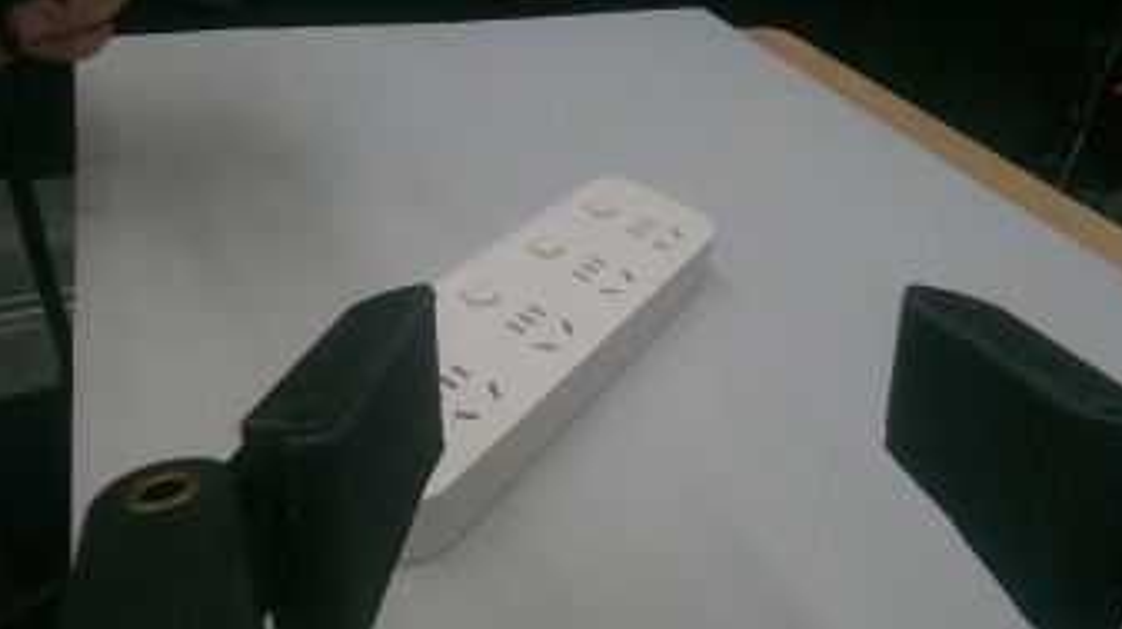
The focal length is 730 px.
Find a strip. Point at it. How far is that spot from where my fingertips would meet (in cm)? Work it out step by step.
Where the fingertips would meet: pixel (642, 328), depth ≈ 11.2 cm
Strip: pixel (564, 321), depth ≈ 27.4 cm
Forward = object depth − fingertip depth = 27.4 − 11.2 = 16.2 cm
Right of the fingertips ≈ -1.7 cm
Down from the fingertips ≈ 0.7 cm
Distance = √(forward² + right² + down²) = √(16.2² + (-1.7)² + 0.7²) = 16.3 cm
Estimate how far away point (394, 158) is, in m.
0.415
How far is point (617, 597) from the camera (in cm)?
22.6
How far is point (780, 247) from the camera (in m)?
0.394
